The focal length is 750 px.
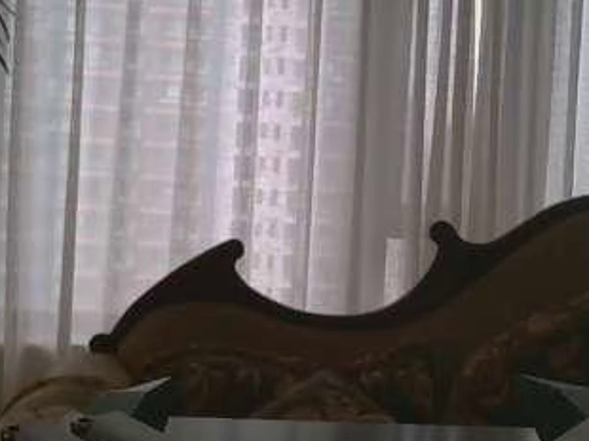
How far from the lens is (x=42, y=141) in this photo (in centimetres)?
241.8

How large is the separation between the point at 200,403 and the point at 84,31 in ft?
4.482

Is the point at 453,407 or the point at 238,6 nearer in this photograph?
the point at 453,407

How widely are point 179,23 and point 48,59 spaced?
0.434m

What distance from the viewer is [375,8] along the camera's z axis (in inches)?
98.68

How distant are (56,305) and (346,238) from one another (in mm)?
973

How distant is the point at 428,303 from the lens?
1.959 metres

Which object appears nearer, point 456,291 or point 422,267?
point 456,291

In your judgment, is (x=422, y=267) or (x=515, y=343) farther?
(x=422, y=267)

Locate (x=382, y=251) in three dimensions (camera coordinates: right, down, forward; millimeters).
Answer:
(298, 106, 2533)

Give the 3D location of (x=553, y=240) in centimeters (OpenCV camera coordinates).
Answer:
(68.4, 5.3, 196.4)

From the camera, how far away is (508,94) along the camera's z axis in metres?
2.579

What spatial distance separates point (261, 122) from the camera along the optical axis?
2482 mm

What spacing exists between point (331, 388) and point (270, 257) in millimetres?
913

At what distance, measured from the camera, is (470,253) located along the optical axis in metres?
1.968

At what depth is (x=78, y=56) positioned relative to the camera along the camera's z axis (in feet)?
7.905

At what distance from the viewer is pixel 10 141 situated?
7.904 feet

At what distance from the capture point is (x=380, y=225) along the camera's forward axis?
8.301ft

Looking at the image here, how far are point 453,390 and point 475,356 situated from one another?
9.9 centimetres

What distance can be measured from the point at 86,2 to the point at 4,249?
0.836 metres

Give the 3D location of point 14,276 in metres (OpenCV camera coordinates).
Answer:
(-0.900, 0.180, 2.418)
